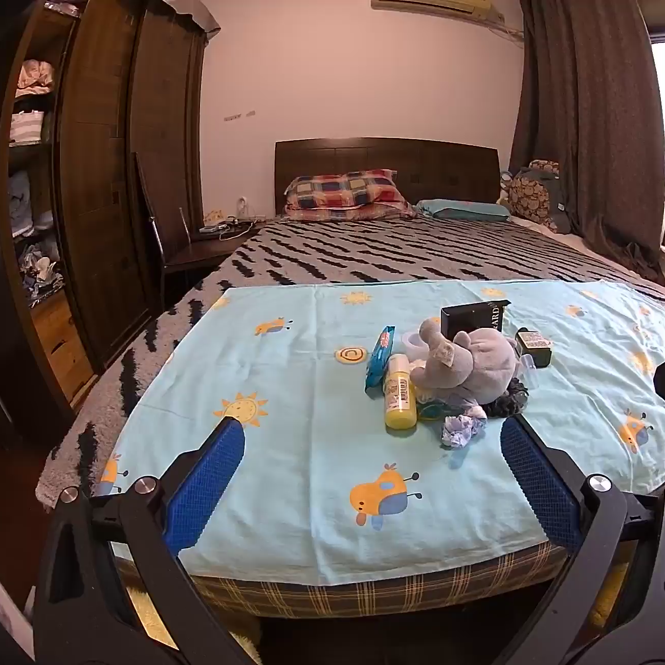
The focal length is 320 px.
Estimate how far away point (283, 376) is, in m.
0.38
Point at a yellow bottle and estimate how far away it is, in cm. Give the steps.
Location: (400, 397)
Edges: (384, 392), (414, 391)
Apparent span = √((414 - 384)² + (392 - 391)²) = 30 px
Physical span ≈ 3.0 cm
Distance from the camera = focal length × physical span / apparent span = 320 × 3.0 / 30 = 32.0 cm
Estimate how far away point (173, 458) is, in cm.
24.5
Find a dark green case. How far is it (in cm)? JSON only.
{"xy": [534, 346], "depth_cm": 38.9}
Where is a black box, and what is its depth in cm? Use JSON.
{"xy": [474, 317], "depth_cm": 33.9}
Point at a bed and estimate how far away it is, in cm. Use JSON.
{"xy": [400, 246], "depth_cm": 103.4}
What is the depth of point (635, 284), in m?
0.80
